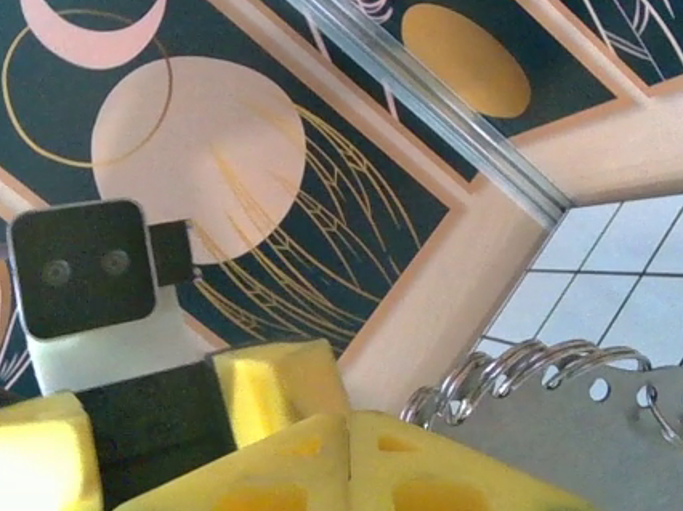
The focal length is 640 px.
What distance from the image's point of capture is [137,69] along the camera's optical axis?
0.734m

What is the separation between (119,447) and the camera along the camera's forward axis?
19.1cm

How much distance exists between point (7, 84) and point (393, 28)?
45.3cm

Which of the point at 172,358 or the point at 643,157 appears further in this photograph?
the point at 643,157

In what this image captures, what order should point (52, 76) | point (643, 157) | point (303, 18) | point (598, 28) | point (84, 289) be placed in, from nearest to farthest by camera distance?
point (84, 289) → point (598, 28) → point (643, 157) → point (52, 76) → point (303, 18)

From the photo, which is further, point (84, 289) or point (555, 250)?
point (555, 250)

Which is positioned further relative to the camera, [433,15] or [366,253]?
[366,253]

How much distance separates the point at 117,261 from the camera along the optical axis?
213 millimetres

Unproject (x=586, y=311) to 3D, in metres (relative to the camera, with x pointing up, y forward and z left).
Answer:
(-0.054, 0.626, -0.240)

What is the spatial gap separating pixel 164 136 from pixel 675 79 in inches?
21.24

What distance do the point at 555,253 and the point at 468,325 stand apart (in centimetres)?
14.7

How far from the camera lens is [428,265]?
0.820 m

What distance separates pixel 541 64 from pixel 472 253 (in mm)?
279

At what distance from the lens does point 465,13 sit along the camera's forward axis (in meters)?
0.638

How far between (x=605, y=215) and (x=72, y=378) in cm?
64.3

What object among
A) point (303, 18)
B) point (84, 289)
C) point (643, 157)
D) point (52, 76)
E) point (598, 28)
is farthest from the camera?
point (303, 18)

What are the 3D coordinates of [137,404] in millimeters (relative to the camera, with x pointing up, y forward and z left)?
(-46, 197, 63)

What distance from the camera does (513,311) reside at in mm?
743

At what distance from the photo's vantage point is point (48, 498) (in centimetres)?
11.8

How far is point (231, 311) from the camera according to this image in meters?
0.760

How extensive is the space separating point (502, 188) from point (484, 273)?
11.6 centimetres

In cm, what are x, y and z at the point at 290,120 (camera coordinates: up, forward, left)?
(16.8, 77.9, 6.3)

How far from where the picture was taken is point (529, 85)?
0.676 m
